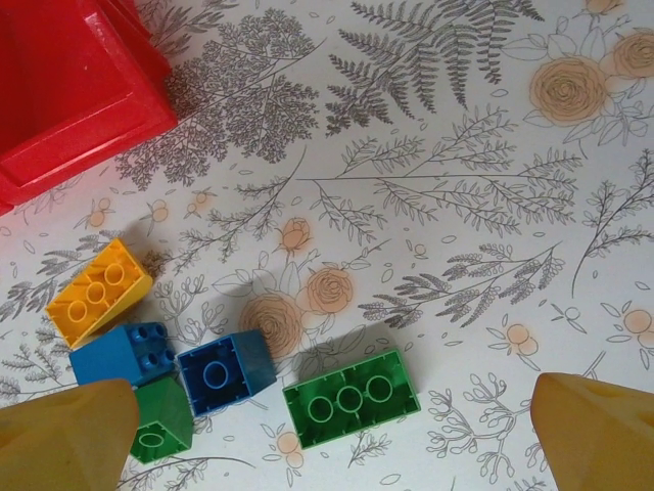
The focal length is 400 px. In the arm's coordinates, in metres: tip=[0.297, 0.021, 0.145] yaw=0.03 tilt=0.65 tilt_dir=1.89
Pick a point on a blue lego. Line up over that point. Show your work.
Blue lego: at (230, 368)
Going straight down, the gripper lands at: (380, 353)
Offset right in the picture ≈ -0.072 m
Offset up in the picture ≈ -0.005 m
Picture right, in the arm's axes = (cos(yaw), sin(yaw)) = (cos(0.03), sin(0.03)) = (1.000, 0.030)
Picture up, in the arm's axes = (-sin(yaw), cos(yaw)) = (-0.030, 1.000)
Move = offset right × picture right + offset up × picture up = -0.072 × (1.000, 0.030) + (-0.005) × (-0.030, 1.000) = (-0.072, -0.007) m
Target = tip + move = (0.297, 0.021) + (-0.072, -0.007) = (0.225, 0.014) m
Length of the move = √((-0.072)² + (-0.007)²) = 0.072 m
Already lined up (within 0.02 m)? 0.072 ≥ 0.02, so no
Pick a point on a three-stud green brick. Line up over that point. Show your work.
Three-stud green brick: at (371, 393)
Going straight down, the gripper lands at: (380, 353)
Offset right in the picture ≈ -0.005 m
Offset up in the picture ≈ -0.019 m
Picture right, in the arm's axes = (cos(yaw), sin(yaw)) = (cos(0.03), sin(0.03)) = (1.000, 0.030)
Picture up, in the arm's axes = (-sin(yaw), cos(yaw)) = (-0.030, 1.000)
Move = offset right × picture right + offset up × picture up = -0.005 × (1.000, 0.030) + (-0.019) × (-0.030, 1.000) = (-0.004, -0.019) m
Target = tip + move = (0.297, 0.021) + (-0.004, -0.019) = (0.293, 0.002) m
Length of the move = √((-0.004)² + (-0.019)²) = 0.019 m
Already lined up (within 0.02 m)? 0.019 < 0.02, so yes
